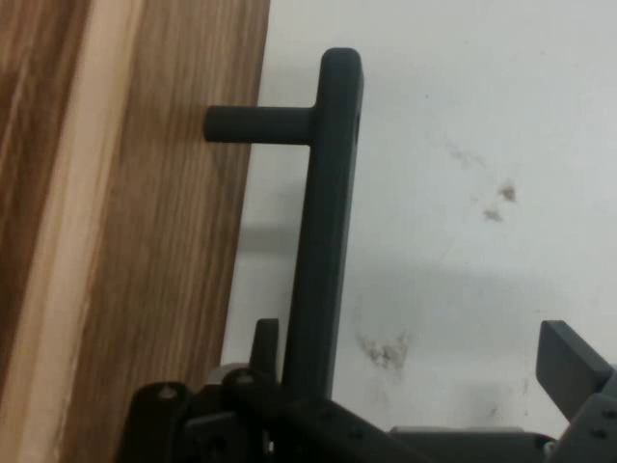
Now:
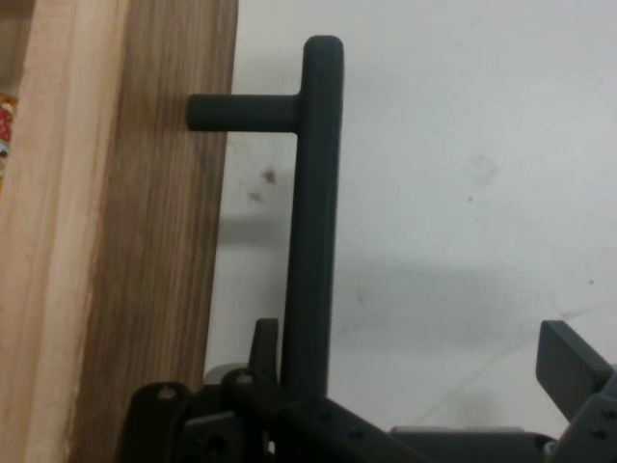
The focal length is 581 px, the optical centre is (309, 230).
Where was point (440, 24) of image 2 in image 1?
out of view
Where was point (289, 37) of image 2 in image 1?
[525, 40]
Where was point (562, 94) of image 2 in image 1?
out of view
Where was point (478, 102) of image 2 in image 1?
out of view
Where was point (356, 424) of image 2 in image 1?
on the gripper
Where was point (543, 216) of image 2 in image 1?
out of view
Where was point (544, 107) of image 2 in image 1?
out of view
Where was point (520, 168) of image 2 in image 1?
out of view
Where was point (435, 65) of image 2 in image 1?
out of view
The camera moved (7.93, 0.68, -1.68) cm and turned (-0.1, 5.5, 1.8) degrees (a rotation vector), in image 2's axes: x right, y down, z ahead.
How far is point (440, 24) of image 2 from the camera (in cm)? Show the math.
Match in image 1: out of view, so can't triangulate
Estimated depth ~ 28.4 cm
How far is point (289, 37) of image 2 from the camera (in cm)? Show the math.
Match in image 1: (525, 40)
Lens distortion: small
Corrected for the turn = (525, 40) rotated by (0.1, -5.5, -1.8) degrees = (458, 39)
Parallax in x = 458 - 289 = 169 px
Pixels from centre = 458 - 309 = 149 px
Depth = (focal length * move right - pixels from centre * move ahead) / parallax = (581 * 7.93 - 149 * (-1.68)) / 169 = (4607.33 - (-250.32)) / 169 = 4857.65 / 169 = 28.7 cm
